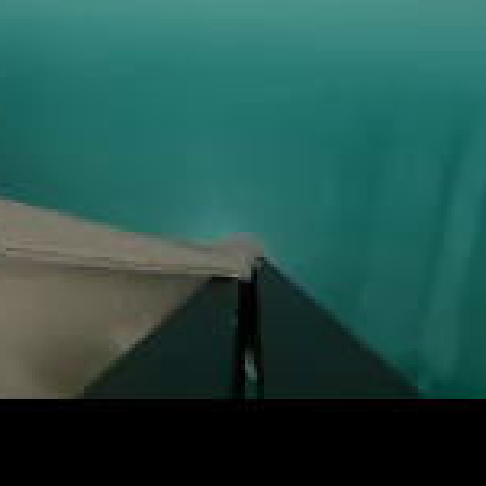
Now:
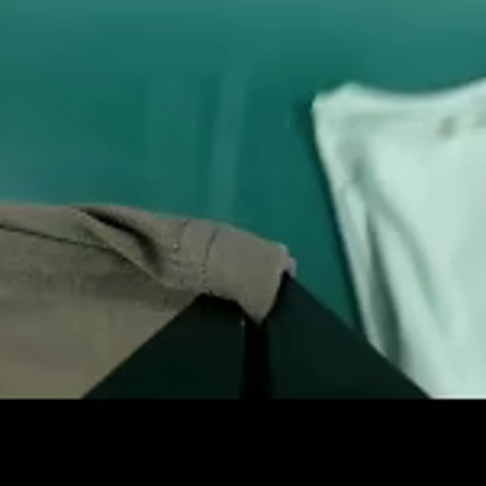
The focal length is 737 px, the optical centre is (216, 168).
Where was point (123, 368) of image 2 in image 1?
on the gripper
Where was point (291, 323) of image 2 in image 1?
on the gripper
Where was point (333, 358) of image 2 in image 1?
on the gripper
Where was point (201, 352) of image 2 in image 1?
on the gripper
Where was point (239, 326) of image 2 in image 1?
on the gripper
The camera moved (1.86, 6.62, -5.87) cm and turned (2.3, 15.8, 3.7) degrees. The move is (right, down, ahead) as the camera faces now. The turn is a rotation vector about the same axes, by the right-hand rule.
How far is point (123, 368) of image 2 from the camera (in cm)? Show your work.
Same point in image 1: it moves with the camera, so can't triangulate
Estimated depth ≈ 11.2 cm
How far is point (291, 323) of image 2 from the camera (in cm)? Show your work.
Same point in image 1: it moves with the camera, so can't triangulate
Estimated depth ≈ 12.9 cm
